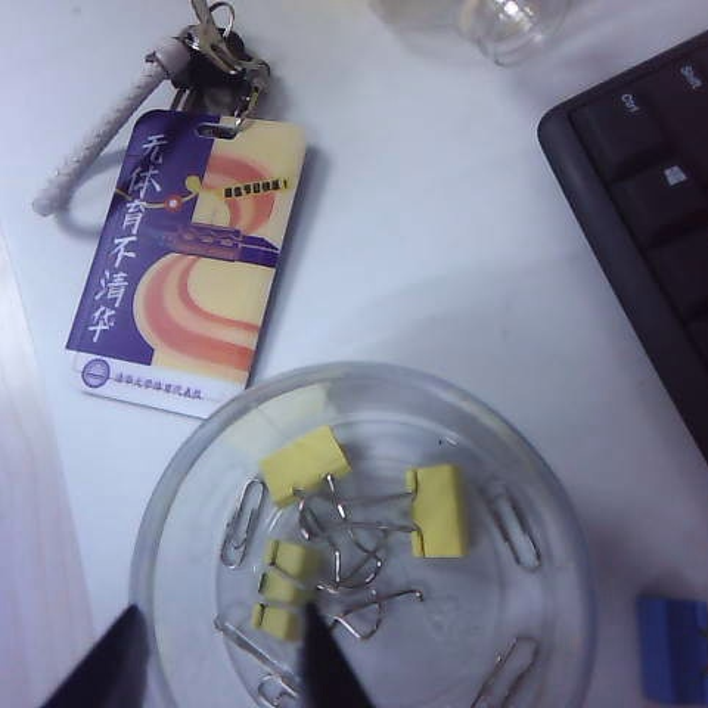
Aligning the fingers with the keyboard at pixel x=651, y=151, as seen in the wrist camera, takes a vertical move of 0.03 meters up.
Only counting the approach direction, the blue clip at pixel x=673, y=626 is forward of the fingertip plane by 0.05 meters.
Aligning the claw with the blue clip at pixel x=673, y=626 in the gripper's frame takes 0.11 meters right and 0.07 meters down.
Relative to the end effector, the keyboard falls on the right.
The approach depth from the fingertips to the keyboard is about 0.14 meters.
